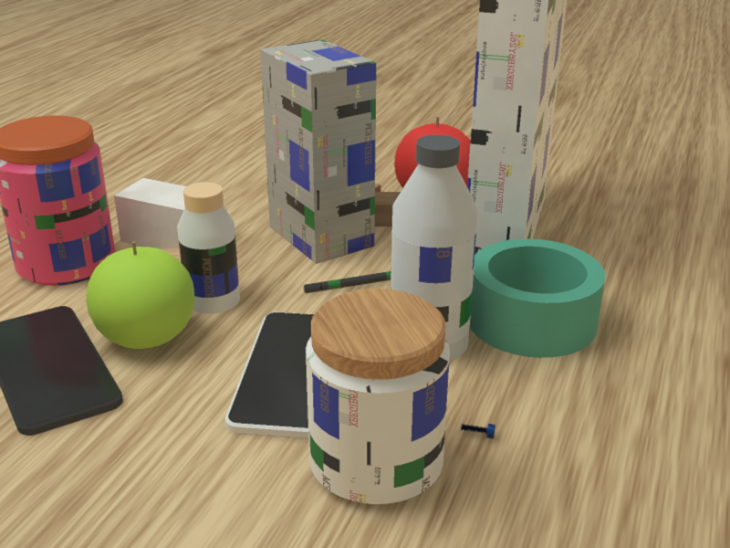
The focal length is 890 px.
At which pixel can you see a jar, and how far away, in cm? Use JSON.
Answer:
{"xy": [54, 199], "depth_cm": 71.9}

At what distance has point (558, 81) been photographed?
4.183 ft

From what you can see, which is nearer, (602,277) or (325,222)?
(602,277)

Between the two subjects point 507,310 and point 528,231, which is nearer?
point 507,310

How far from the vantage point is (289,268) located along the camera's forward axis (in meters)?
0.789

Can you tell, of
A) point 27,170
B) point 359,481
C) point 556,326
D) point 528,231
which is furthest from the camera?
point 528,231

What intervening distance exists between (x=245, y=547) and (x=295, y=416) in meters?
0.110

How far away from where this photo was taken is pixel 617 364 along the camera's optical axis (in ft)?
2.175

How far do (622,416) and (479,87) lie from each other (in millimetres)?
271

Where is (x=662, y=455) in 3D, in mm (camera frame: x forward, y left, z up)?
(575, -192, -117)

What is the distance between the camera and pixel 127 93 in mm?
1219

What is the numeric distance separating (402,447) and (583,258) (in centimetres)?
27.2

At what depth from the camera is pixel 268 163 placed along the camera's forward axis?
82.4 centimetres

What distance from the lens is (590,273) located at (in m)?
0.686

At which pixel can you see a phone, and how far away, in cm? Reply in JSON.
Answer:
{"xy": [274, 380], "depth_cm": 63.0}

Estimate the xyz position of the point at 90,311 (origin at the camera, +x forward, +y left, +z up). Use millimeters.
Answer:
(652, 200, -28)

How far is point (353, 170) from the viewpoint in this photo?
776 mm

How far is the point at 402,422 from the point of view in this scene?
500 millimetres

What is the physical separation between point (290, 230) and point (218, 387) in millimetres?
225

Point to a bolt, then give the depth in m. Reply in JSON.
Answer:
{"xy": [481, 429], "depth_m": 0.588}
